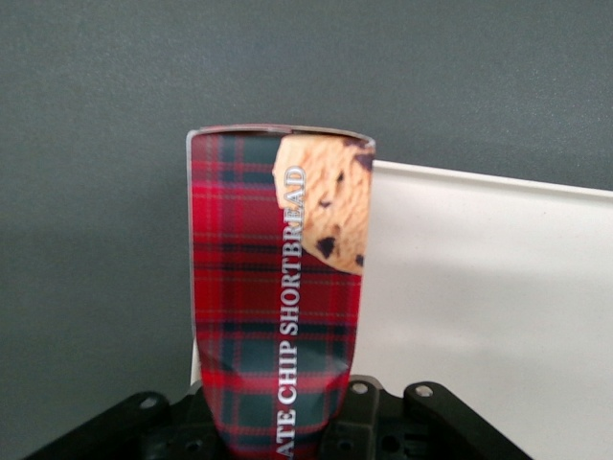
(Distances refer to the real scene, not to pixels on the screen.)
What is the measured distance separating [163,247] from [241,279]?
137 millimetres

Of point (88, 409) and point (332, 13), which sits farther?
point (88, 409)

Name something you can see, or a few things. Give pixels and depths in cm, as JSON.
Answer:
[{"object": "red cookie box", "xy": [273, 287], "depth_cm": 8.1}, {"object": "tray", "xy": [479, 287], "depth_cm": 21.5}]

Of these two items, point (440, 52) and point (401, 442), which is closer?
point (401, 442)

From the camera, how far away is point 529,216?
210 mm

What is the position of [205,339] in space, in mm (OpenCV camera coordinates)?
(-24, 24, 85)

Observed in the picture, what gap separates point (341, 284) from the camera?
0.269 ft

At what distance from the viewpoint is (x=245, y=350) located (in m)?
0.08

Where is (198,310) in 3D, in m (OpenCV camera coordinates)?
(-0.025, 0.017, 0.084)

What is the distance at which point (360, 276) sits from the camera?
0.271 feet

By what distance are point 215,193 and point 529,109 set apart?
19.8 centimetres

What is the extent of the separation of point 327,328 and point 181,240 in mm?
141

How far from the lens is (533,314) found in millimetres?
219

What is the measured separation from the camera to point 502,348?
221 mm

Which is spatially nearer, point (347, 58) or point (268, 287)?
point (268, 287)

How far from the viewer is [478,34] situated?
0.20m

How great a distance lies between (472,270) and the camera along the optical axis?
21.3cm

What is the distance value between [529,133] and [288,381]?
197 millimetres
